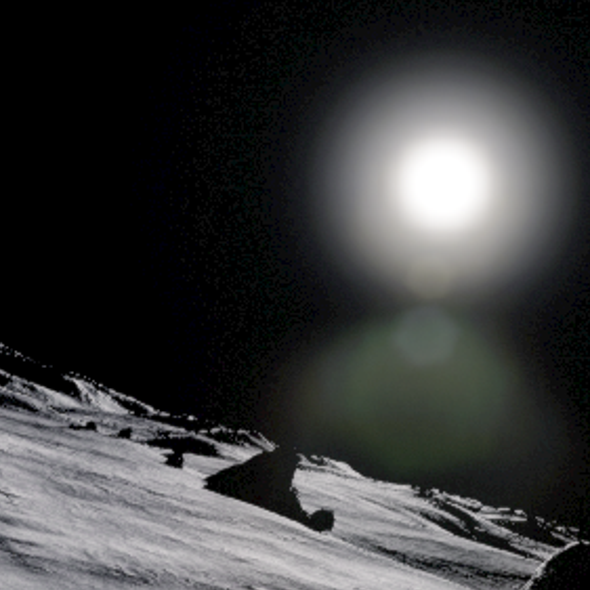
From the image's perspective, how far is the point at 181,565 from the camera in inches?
770

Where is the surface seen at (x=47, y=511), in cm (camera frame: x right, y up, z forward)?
(-768, -728, 2403)

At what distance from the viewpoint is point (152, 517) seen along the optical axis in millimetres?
28666

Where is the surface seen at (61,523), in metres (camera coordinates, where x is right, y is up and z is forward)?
(-6.67, -7.12, 22.14)

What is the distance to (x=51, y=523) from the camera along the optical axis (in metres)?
21.7

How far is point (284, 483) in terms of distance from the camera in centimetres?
7104

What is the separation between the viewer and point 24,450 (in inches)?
1794

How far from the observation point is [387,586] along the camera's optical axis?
2507cm

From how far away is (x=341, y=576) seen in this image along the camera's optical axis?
24659 millimetres

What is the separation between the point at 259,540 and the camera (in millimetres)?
29290

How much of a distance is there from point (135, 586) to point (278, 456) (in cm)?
5862

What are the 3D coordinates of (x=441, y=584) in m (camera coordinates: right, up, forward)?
(7.23, -14.02, 30.89)

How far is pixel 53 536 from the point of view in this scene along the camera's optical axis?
1972cm
